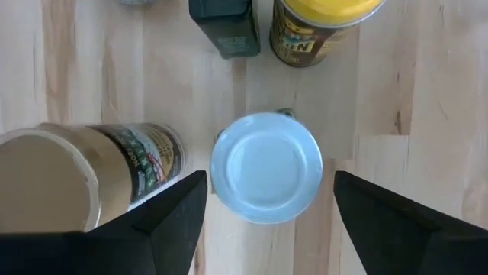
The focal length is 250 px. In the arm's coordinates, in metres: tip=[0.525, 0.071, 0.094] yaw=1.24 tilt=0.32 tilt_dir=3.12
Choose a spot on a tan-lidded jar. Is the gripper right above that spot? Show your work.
Tan-lidded jar: pixel (62, 179)
Where the gripper would land: (272, 180)
Offset right in the image ≈ -0.086 m
Offset up in the image ≈ 0.002 m
Image right, in the arm's axes = (cos(yaw), sin(yaw)) = (cos(1.24), sin(1.24)) = (0.325, 0.946)
Image up, in the arm's axes = (-sin(yaw), cos(yaw)) = (-0.946, 0.325)
Move = offset right × image right + offset up × image up = -0.086 × (0.325, 0.946) + 0.002 × (-0.946, 0.325) = (-0.030, -0.081) m
New position = tip + move = (0.525, 0.071) + (-0.030, -0.081) = (0.495, -0.010) m
Distance to move = √((-0.030)² + (-0.081)²) = 0.086 m
Lined up (within 0.02 m)? 0.086 ≥ 0.02, so no
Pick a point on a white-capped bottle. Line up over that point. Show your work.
White-capped bottle: pixel (266, 167)
Where the gripper would land: (272, 180)
Offset right in the image ≈ -0.002 m
Offset up in the image ≈ 0.008 m
Image right, in the arm's axes = (cos(yaw), sin(yaw)) = (cos(1.24), sin(1.24)) = (0.325, 0.946)
Image up, in the arm's axes = (-sin(yaw), cos(yaw)) = (-0.946, 0.325)
Move = offset right × image right + offset up × image up = -0.002 × (0.325, 0.946) + 0.008 × (-0.946, 0.325) = (-0.008, 0.001) m
New position = tip + move = (0.525, 0.071) + (-0.008, 0.001) = (0.517, 0.072) m
Distance to move = √((-0.008)² + 0.001²) = 0.008 m
Already lined up (within 0.02 m)? 0.008 < 0.02, so yes
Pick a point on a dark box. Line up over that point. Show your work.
Dark box: pixel (225, 24)
Where the gripper would land: (272, 180)
Offset right in the image ≈ -0.025 m
Offset up in the image ≈ 0.075 m
Image right, in the arm's axes = (cos(yaw), sin(yaw)) = (cos(1.24), sin(1.24)) = (0.325, 0.946)
Image up, in the arm's axes = (-sin(yaw), cos(yaw)) = (-0.946, 0.325)
Move = offset right × image right + offset up × image up = -0.025 × (0.325, 0.946) + 0.075 × (-0.946, 0.325) = (-0.079, 0.001) m
New position = tip + move = (0.525, 0.071) + (-0.079, 0.001) = (0.446, 0.072) m
Distance to move = √((-0.079)² + 0.001²) = 0.079 m
Already lined up (within 0.02 m)? 0.079 ≥ 0.02, so no
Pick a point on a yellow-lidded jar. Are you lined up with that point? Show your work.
Yellow-lidded jar: pixel (324, 19)
Where the gripper would land: (272, 180)
Offset right in the image ≈ 0.020 m
Offset up in the image ≈ 0.065 m
Image right, in the arm's axes = (cos(yaw), sin(yaw)) = (cos(1.24), sin(1.24)) = (0.325, 0.946)
Image up, in the arm's axes = (-sin(yaw), cos(yaw)) = (-0.946, 0.325)
Move = offset right × image right + offset up × image up = 0.020 × (0.325, 0.946) + 0.065 × (-0.946, 0.325) = (-0.055, 0.040) m
New position = tip + move = (0.525, 0.071) + (-0.055, 0.040) = (0.470, 0.111) m
Distance to move = √((-0.055)² + 0.040²) = 0.068 m
Lined up (within 0.02 m)? 0.068 ≥ 0.02, so no
